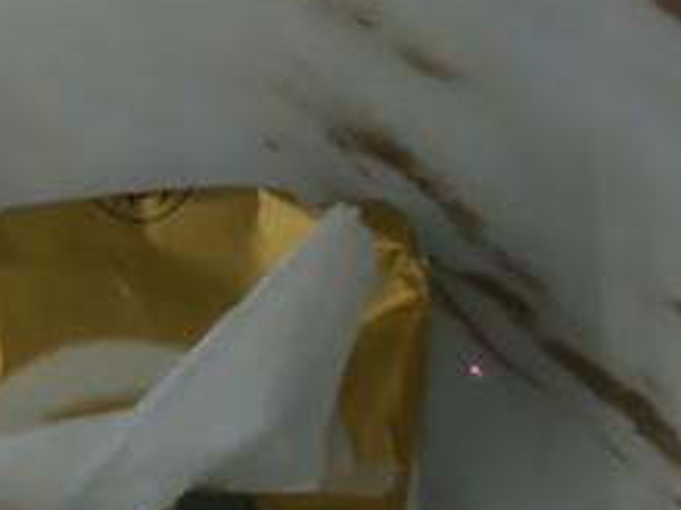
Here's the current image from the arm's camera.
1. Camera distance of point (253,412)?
Approximately 21.6cm.
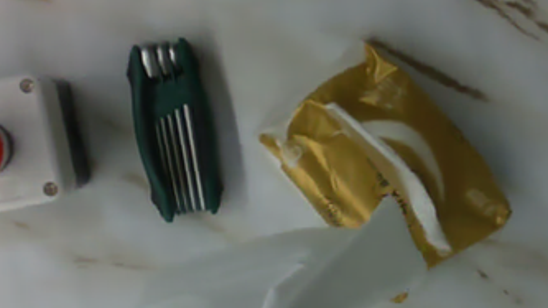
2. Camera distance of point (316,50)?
Approximately 47.1cm.
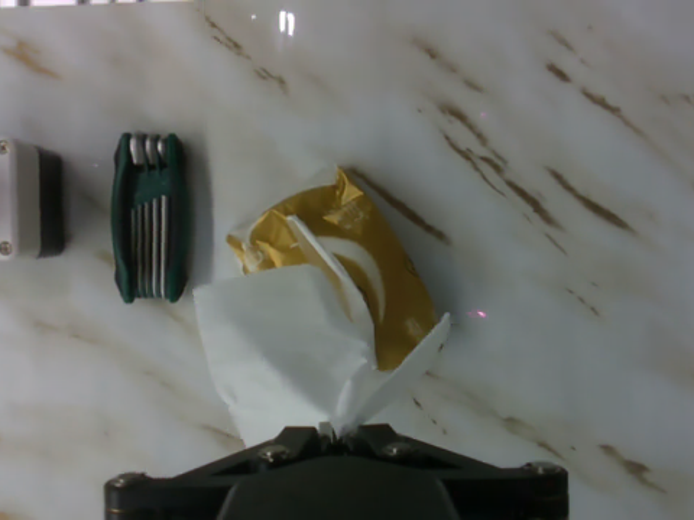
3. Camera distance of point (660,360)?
Approximately 45.2cm.
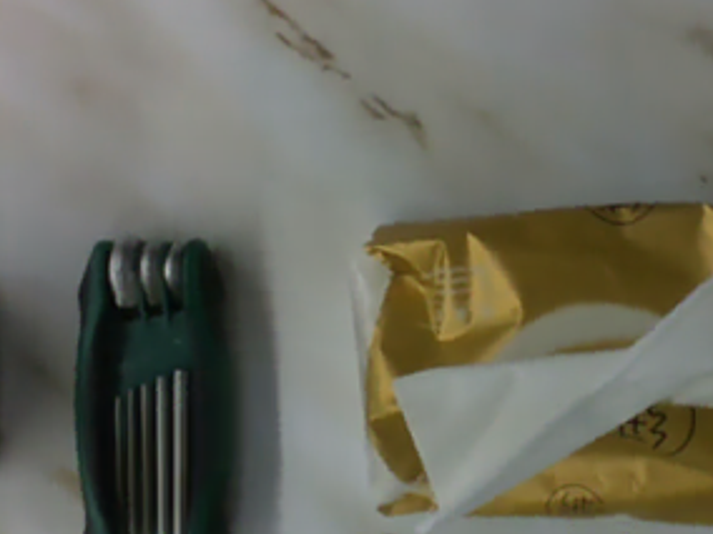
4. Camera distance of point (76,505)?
Approximately 39.4cm.
